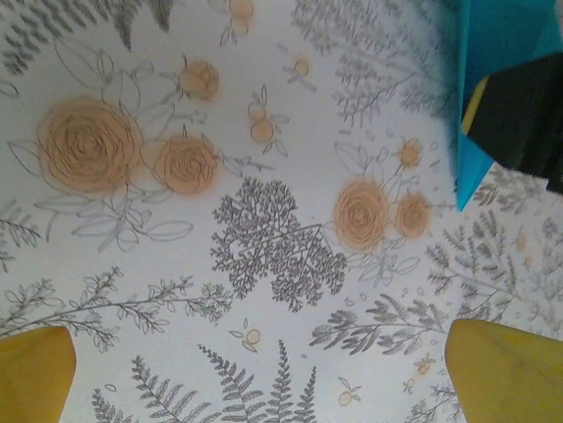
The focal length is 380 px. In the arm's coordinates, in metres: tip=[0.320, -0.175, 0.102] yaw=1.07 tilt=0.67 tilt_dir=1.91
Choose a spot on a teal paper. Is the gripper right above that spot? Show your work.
Teal paper: pixel (507, 19)
Going straight down, the gripper lands at: (166, 286)
Gap right in the image: about 0.236 m
Gap up in the image: about 0.166 m
Image right, in the arm's axes = (cos(yaw), sin(yaw)) = (cos(1.07), sin(1.07)) = (0.480, 0.877)
Image up, in the arm's axes = (-sin(yaw), cos(yaw)) = (-0.877, 0.480)
Move = gap right * image right + gap up * image up = 0.236 * (0.480, 0.877) + 0.166 * (-0.877, 0.480) = (-0.032, 0.287) m
New position = tip + move = (0.320, -0.175) + (-0.032, 0.287) = (0.288, 0.112) m
Distance to move = sqrt((-0.032)^2 + 0.287^2) = 0.289 m
Lined up (within 0.02 m)? 0.289 >= 0.02, so no
